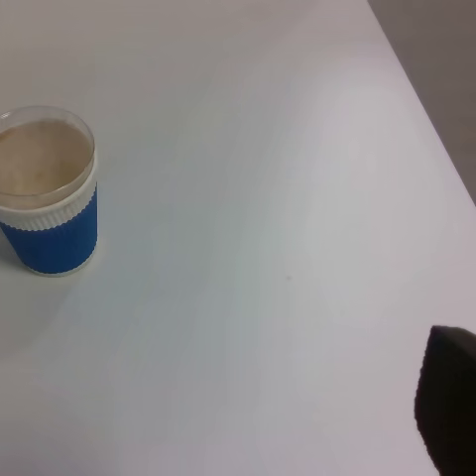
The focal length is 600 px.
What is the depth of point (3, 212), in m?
0.334
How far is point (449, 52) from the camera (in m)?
0.713
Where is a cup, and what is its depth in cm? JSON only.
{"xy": [50, 227], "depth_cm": 34.5}
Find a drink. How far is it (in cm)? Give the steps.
Location: (32, 158)
Edge pixels: (33, 106), (33, 270)
Span in pixels = 270 - 106 = 164 px
Physical span ~ 10.5 cm
Distance from the camera = focal length * physical span / span in pixels = 600 * 10.5 / 164 = 38.4 cm
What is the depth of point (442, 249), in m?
0.408
